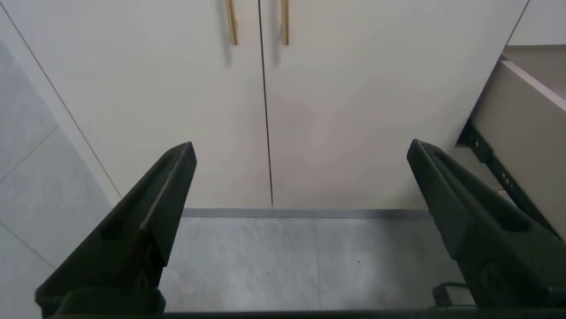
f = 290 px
Input: Out of the spot at pixel column 290, row 260 and the spot at pixel column 292, row 46, which is closer in?
(A) the spot at pixel column 292, row 46
(B) the spot at pixel column 290, row 260
Output: (A) the spot at pixel column 292, row 46
Input: Can you tell how far the spot at pixel column 328, row 167 is from the camera?
(A) 479 mm
(B) 692 mm
Output: (B) 692 mm
Input: Need depth of the cabinet doors @ column 265, row 89 from the camera.
(A) 4774 mm
(B) 546 mm
(C) 1125 mm
(D) 2317 mm
Output: (B) 546 mm
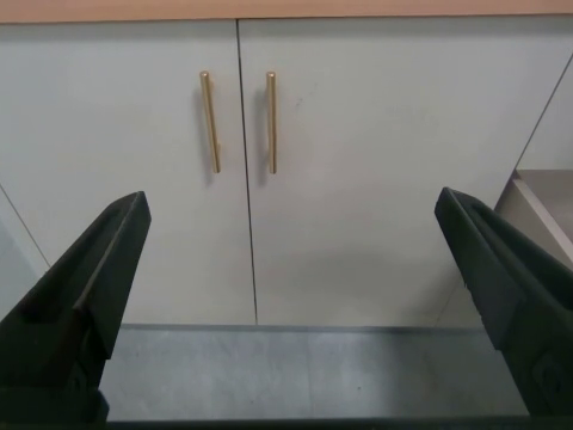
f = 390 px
Input: Out of the cabinet doors @ column 238, row 155 and the spot at pixel column 313, row 341, which is closer in?
(A) the spot at pixel column 313, row 341
(B) the cabinet doors @ column 238, row 155
Output: (B) the cabinet doors @ column 238, row 155
Input: Can you tell how far the spot at pixel column 369, row 385 is from the camera?
(A) 929 mm
(B) 1790 mm
(C) 3449 mm
(D) 482 mm
Output: (A) 929 mm
Input: Need depth of the spot at pixel column 339, row 161 from the camera.
(A) 1092 mm
(B) 592 mm
Output: (B) 592 mm
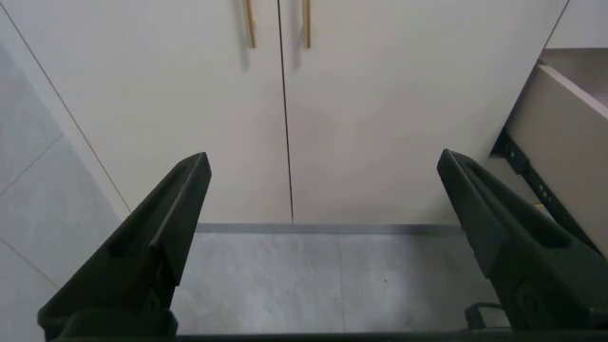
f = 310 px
Input: Can you tell how far the closed cabinet doors @ column 284, row 95 is from the camera?
(A) 344 mm
(B) 547 mm
Output: (B) 547 mm
Input: Need depth of the spot at pixel column 238, row 105 from the camera.
(A) 559 mm
(B) 390 mm
Output: (A) 559 mm
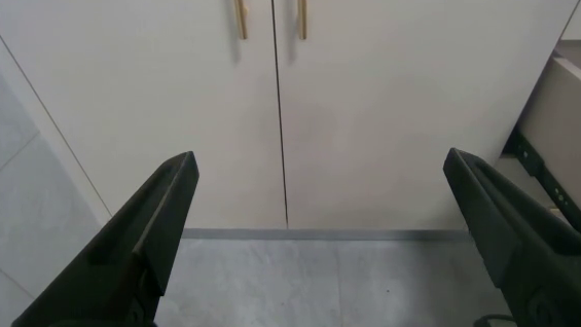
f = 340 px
Input: Can you tell how far the cupboard doors @ column 279, row 89 is from the camera?
(A) 552 mm
(B) 1101 mm
Output: (A) 552 mm
Input: Need depth of the spot at pixel column 473, row 283 from the camera.
(A) 790 mm
(B) 406 mm
Output: (A) 790 mm
